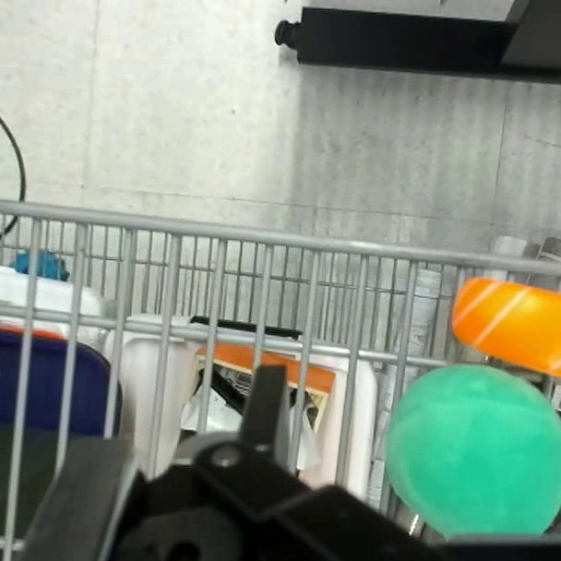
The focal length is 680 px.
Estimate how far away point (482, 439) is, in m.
0.22
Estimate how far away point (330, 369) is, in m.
0.68
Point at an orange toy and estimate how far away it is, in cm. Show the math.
Position in the image: (536, 328)
Endpoints: (521, 365), (542, 289)
Span in the image = √((542 − 521)² + (365 − 289)²) = 79 px
Actual span ≈ 2.8 cm
Distance = focal length × actual span ÷ span in the image = 680 × 2.8 ÷ 79 = 24.1 cm
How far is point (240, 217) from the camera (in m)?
1.02
